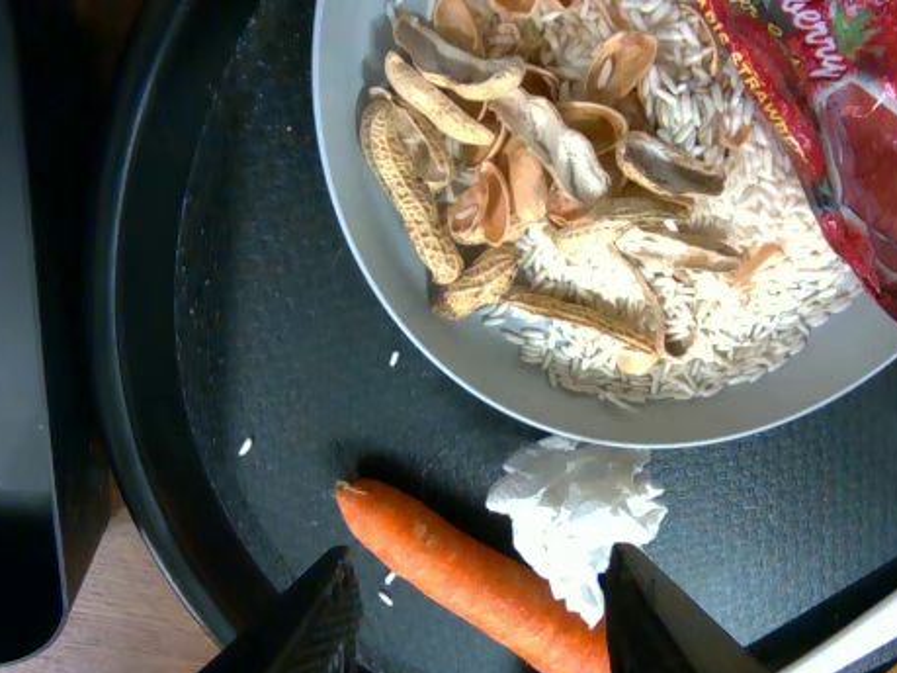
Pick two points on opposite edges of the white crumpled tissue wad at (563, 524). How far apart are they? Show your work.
Physical span ≈ 4.2 cm
Endpoints: (534, 568), (615, 448)
Span in pixels = √((615 - 534)² + (568 - 448)²) = 145 px
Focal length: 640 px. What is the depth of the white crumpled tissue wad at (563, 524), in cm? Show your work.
Distance from the camera = focal length × physical span / span in pixels = 640 × 4.2 / 145 = 18.5 cm
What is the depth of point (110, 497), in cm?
19.7
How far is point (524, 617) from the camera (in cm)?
19.9
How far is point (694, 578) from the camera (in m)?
0.23
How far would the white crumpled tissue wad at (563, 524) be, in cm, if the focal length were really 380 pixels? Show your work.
Distance from the camera = focal length × physical span / span in pixels = 380 × 4.2 / 145 = 11.0 cm
